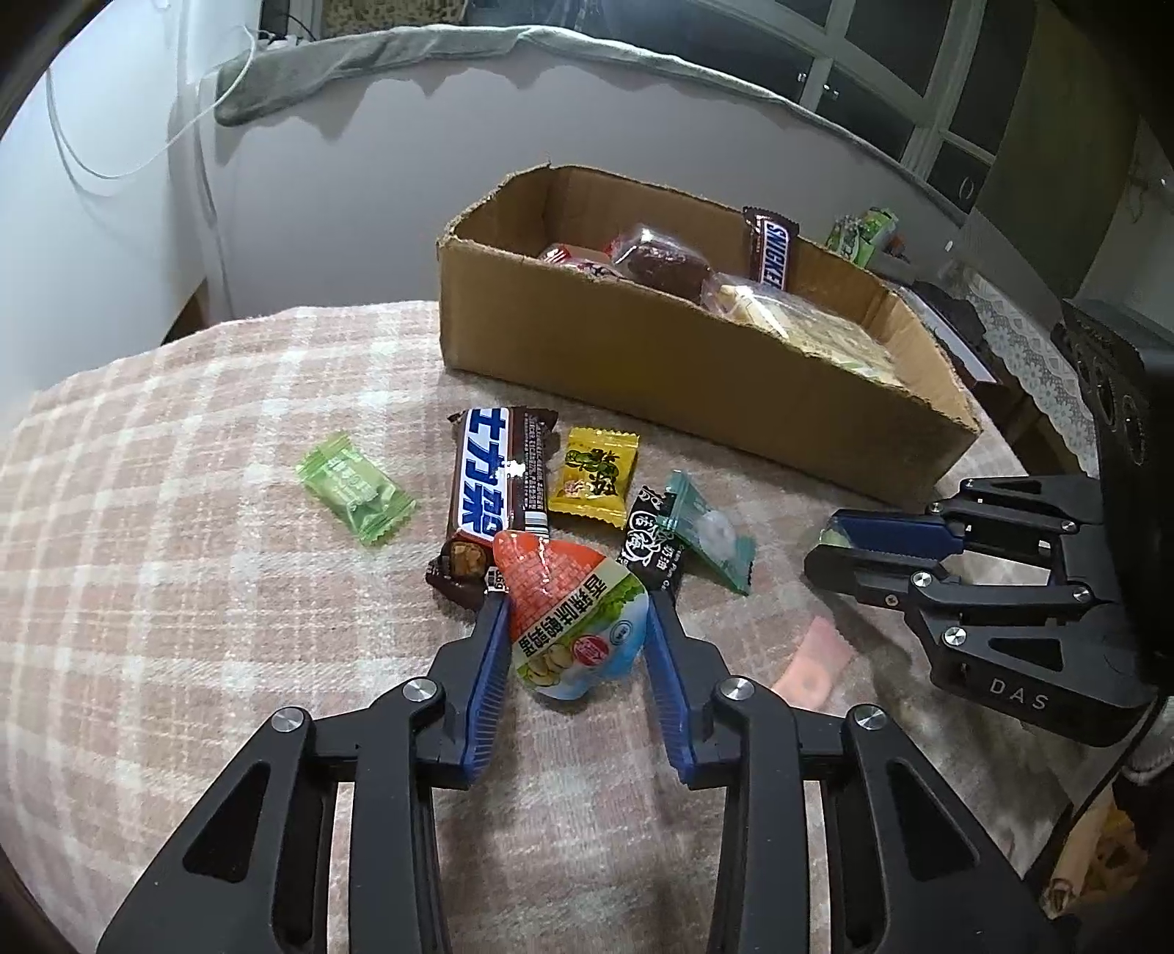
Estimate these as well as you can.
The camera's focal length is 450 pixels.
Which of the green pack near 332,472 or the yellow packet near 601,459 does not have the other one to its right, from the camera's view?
the yellow packet

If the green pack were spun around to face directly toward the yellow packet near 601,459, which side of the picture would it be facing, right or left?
right

